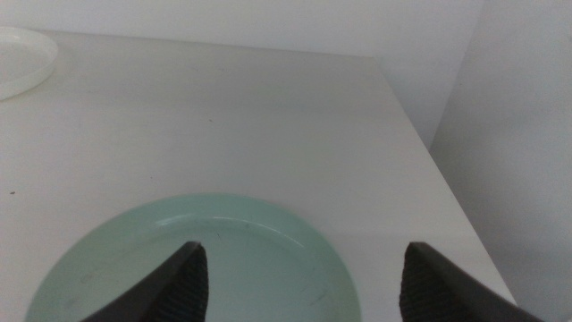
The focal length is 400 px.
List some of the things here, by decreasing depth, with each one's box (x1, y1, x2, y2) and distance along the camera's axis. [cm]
white plate: [0, 27, 58, 100], 49.5 cm
green plate: [27, 194, 361, 322], 27.4 cm

